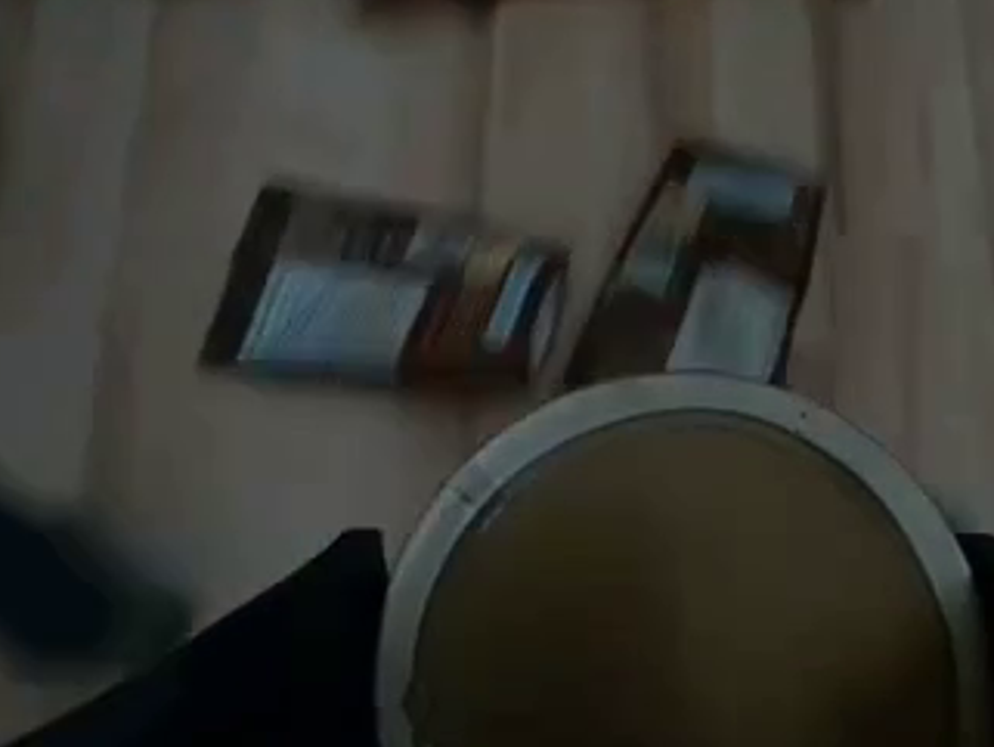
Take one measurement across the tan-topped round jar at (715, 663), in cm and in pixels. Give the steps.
Actual span: about 5.5 cm
Edges: (379, 663), (983, 663)
Span in the image = 983 - 379 = 604 px
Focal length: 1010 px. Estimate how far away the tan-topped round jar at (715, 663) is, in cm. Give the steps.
Depth = focal length * actual span / span in the image = 1010 * 5.5 / 604 = 9.2 cm
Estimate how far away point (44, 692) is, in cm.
33.4
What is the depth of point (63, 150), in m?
0.394
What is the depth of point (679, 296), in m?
0.391
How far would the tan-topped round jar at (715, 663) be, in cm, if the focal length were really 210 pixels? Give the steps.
Depth = focal length * actual span / span in the image = 210 * 5.5 / 604 = 1.9 cm
